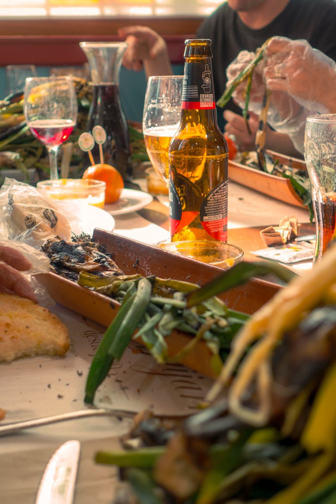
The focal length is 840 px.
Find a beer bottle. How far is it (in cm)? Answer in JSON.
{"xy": [199, 155], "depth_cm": 102.7}
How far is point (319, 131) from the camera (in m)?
0.959
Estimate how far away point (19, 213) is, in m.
1.030
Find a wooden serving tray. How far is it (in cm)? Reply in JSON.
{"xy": [161, 269], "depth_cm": 90.7}
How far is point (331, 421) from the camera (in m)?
0.578
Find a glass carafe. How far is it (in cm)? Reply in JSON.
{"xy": [108, 105], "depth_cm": 149.2}
